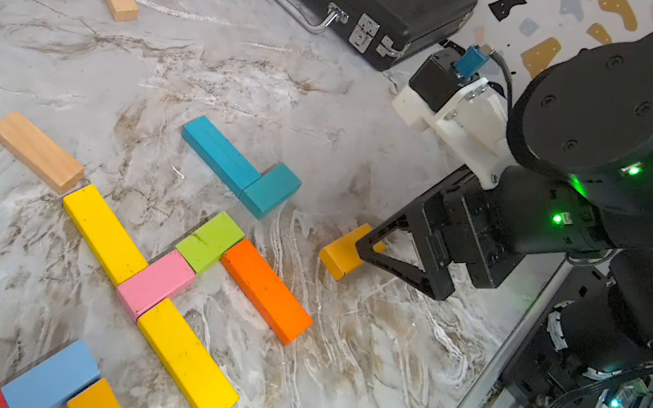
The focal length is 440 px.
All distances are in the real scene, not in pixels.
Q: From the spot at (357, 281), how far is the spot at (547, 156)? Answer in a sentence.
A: A straight line from the spot at (357, 281) to the spot at (547, 156) would be 0.226 m long.
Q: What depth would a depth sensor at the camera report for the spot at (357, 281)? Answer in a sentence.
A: The spot at (357, 281) sits 0.439 m from the camera.
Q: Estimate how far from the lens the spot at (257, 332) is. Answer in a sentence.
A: The z-distance from the camera to the spot at (257, 332) is 0.367 m.
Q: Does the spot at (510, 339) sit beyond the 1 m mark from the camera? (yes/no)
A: no
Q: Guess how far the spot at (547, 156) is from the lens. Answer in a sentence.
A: The distance from the camera to the spot at (547, 156) is 0.246 m.
